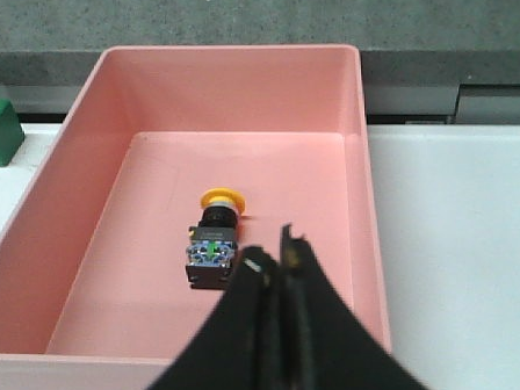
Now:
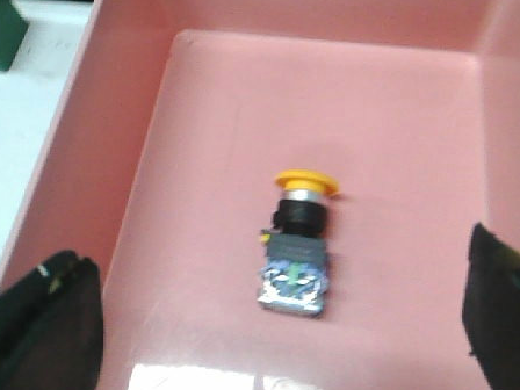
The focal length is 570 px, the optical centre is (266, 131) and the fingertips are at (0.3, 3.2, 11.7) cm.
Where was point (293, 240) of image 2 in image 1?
[212, 229]
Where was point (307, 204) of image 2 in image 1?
[222, 208]
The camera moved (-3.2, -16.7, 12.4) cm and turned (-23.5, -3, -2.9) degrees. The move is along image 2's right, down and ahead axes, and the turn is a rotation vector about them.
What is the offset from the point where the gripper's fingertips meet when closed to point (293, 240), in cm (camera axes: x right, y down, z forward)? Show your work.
Match in image 1: (212, 229)
Lens distortion: small
Without the rotation = (212, 229) rotated by (23.5, 3, 2.9) degrees = (243, -10)
Parallax in y = -10 - 240 = -250 px
Pixels from centre = -10 - 131 = -141 px
Depth = (focal length * move down - pixels from centre * move ahead) / parallax = (570 * (-16.7) - (-141) * 12.4) / (-250) = (-9519 - (-1748.4)) / (-250) = -7770.6 / (-250) = 31.1 cm
Right of the camera = (x - centre x) * depth / focal length = (293 - 266) * 31.1 / 570 = 1.5 cm
Down from the camera = (y - centre y) * depth / focal length = (240 - 131) * 31.1 / 570 = 5.9 cm
From the fingertips = (right, down, depth) - fingertips = (1.5, 5.9, 31.1) - (0.3, 3.2, 11.7) = (1.2, 2.7, 19.4) cm
Would closing now pinch that exact spot? no
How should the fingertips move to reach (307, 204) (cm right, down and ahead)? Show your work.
Match in image 1: (222, 208)
Lens distortion: small
Without the rotation = (222, 208) rotated by (23.5, 3, 2.9) degrees = (254, -32)
Parallax in y = -32 - 204 = -236 px
Pixels from centre = -32 - 131 = -163 px
Depth = (focal length * move down - pixels from centre * move ahead) / parallax = (570 * (-16.7) - (-163) * 12.4) / (-236) = (-9519 - (-2021.2)) / (-236) = -7497.8 / (-236) = 31.8 cm
Right of the camera = (x - centre x) * depth / focal length = (307 - 266) * 31.8 / 570 = 2.3 cm
Down from the camera = (y - centre y) * depth / focal length = (204 - 131) * 31.8 / 570 = 4.1 cm
From the fingertips = (right, down, depth) - fingertips = (2.3, 4.1, 31.8) - (0.3, 3.2, 11.7) = (2.0, 0.9, 20.1) cm
Would closing now pinch that exact spot? no
